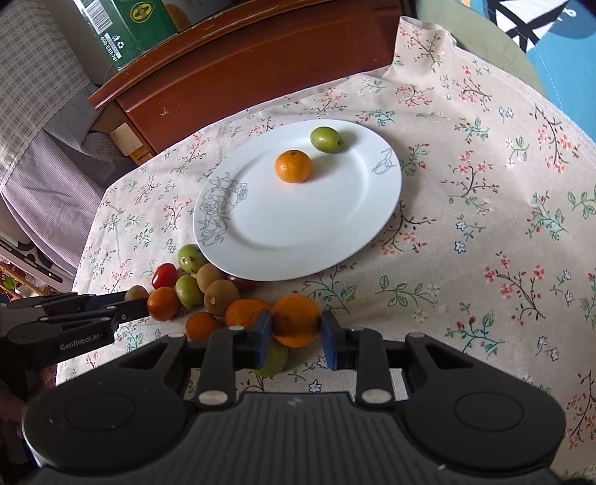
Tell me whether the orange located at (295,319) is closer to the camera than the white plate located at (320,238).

yes

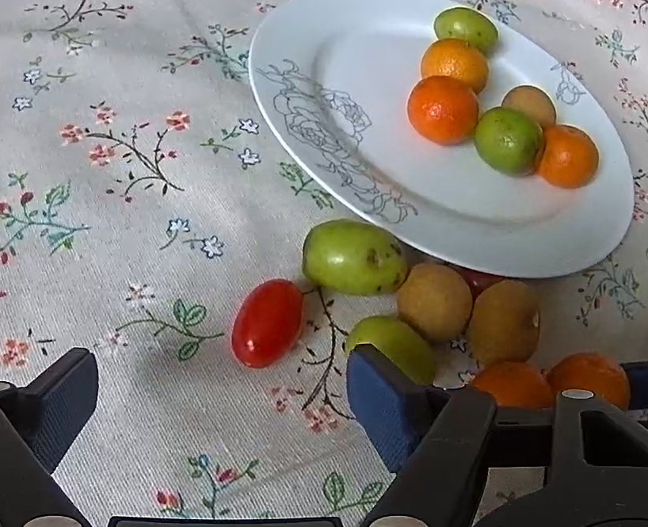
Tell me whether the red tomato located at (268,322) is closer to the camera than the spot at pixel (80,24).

yes

